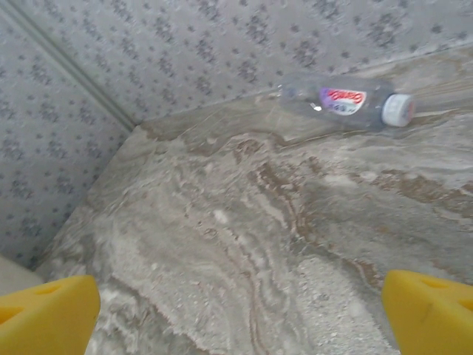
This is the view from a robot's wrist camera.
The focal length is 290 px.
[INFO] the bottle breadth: 5.8 cm
